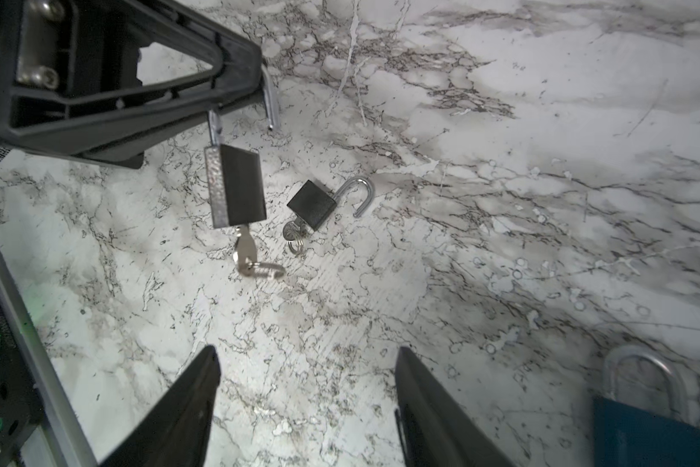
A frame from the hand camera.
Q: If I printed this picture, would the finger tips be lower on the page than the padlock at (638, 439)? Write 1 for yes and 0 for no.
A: 0
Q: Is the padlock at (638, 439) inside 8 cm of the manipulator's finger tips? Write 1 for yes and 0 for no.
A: 0
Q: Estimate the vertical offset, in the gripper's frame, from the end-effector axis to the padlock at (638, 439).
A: down 6.5 cm
